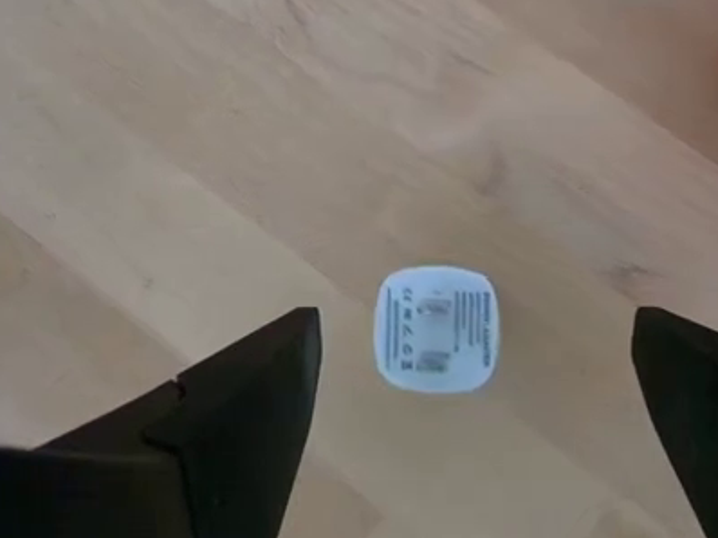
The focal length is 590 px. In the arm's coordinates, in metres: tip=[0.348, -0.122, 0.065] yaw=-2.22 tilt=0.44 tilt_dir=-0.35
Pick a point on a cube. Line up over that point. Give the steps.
Cube: at (435, 331)
Spot straight below the gripper: (482, 321)
Error right in the picture ≈ -0.010 m
Error up in the picture ≈ -0.001 m
Picture right, in the arm's axes = (cos(yaw), sin(yaw)) = (cos(-2.22), sin(-2.22)) = (-0.605, -0.797)
Picture up, in the arm's axes = (-sin(yaw), cos(yaw)) = (0.797, -0.605)
Move = error right × picture right + error up × picture up = -0.010 × (-0.605, -0.797) + (-0.001) × (0.797, -0.605) = (0.005, 0.009) m
Target = tip + move = (0.348, -0.122) + (0.005, 0.009) = (0.353, -0.113) m
Distance to move = √(0.005² + 0.009²) = 0.010 m
Lined up before the move (within 0.02 m)? 0.010 < 0.02, so yes
